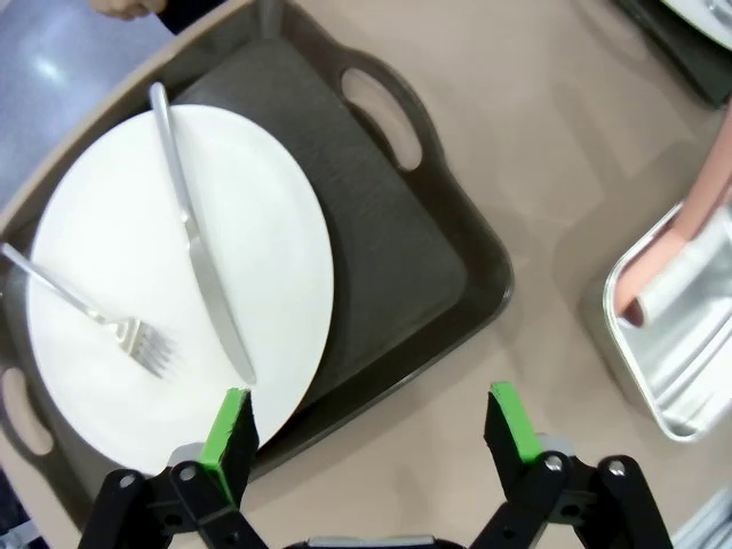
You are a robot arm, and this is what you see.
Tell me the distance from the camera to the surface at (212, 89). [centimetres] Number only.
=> 28.0
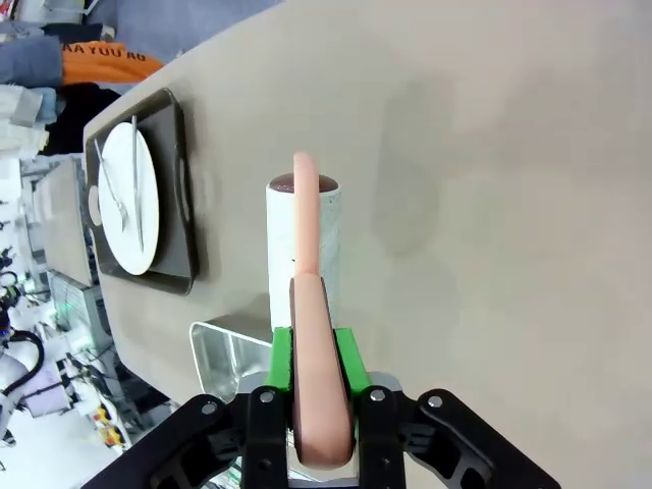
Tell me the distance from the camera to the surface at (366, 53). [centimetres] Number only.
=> 29.1
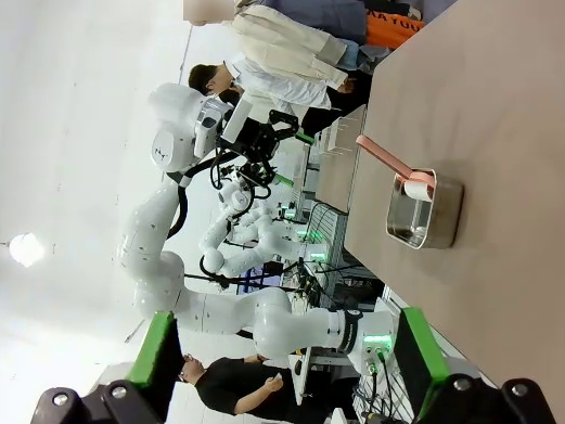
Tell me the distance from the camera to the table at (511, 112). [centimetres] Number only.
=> 45.9
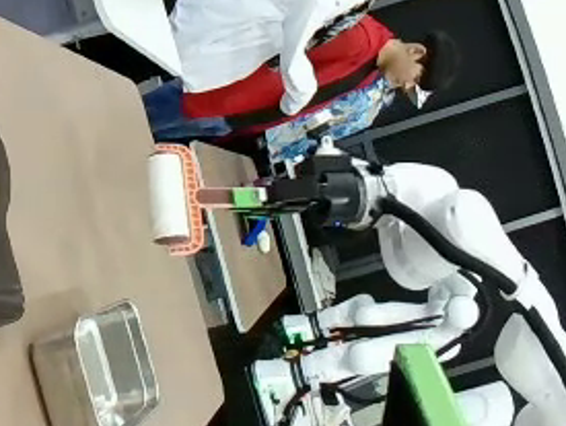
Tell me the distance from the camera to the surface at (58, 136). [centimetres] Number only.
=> 86.0
